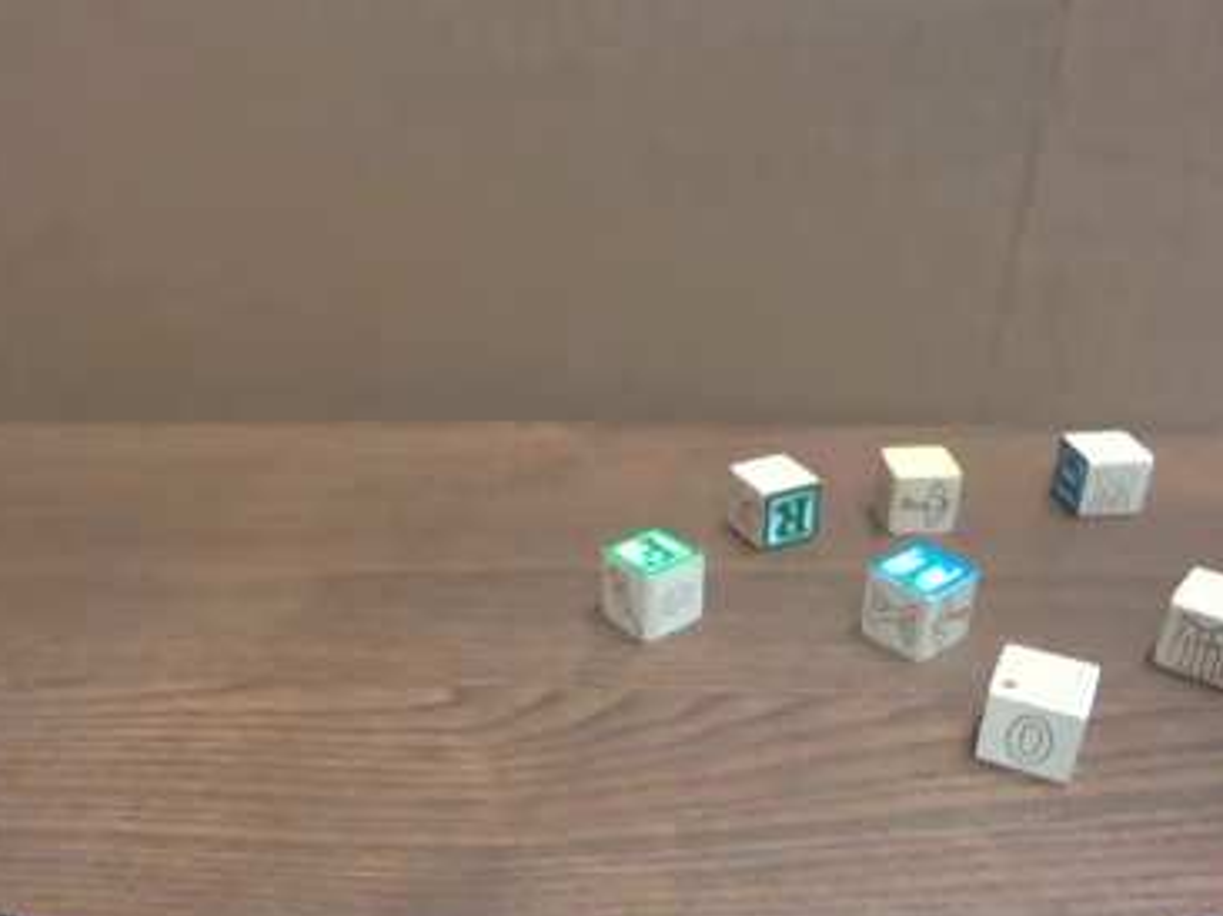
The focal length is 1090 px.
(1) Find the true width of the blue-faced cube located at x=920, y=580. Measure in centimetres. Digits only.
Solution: 4
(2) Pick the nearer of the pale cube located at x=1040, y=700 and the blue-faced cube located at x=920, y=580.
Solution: pale cube
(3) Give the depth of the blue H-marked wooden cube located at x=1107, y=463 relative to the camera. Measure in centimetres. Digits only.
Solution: 49
